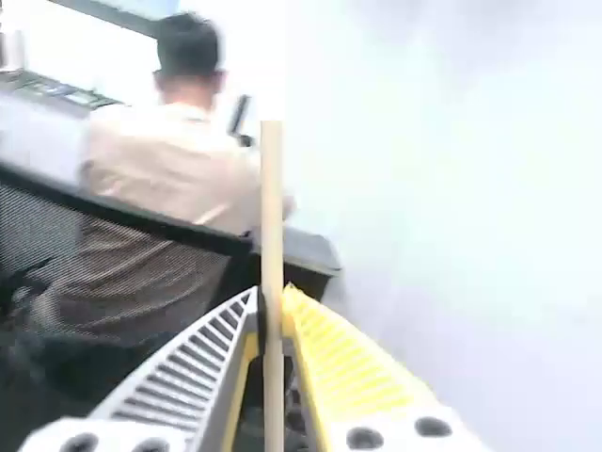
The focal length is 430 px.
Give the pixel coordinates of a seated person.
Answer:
(161,208)

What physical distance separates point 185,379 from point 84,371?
2.443 ft

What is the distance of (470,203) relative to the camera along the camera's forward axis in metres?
1.207

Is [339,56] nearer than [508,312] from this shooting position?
No

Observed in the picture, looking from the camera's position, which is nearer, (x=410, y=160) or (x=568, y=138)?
(x=568, y=138)

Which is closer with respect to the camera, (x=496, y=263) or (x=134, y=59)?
(x=496, y=263)

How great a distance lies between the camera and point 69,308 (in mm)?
724

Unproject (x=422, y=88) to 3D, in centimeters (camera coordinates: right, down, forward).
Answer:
(45.6, -45.7, 148.2)

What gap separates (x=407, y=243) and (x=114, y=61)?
1.687m

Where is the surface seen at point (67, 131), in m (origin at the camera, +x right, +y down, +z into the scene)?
(-1.088, -0.434, 2.093)

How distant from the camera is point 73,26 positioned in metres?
2.114

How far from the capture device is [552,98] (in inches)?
39.13

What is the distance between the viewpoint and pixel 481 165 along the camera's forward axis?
119.6 cm

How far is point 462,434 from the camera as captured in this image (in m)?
0.072

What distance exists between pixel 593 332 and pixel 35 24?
2.525m

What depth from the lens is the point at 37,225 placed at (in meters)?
0.684

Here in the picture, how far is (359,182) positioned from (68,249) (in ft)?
3.570

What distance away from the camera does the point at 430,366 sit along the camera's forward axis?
1.216 meters
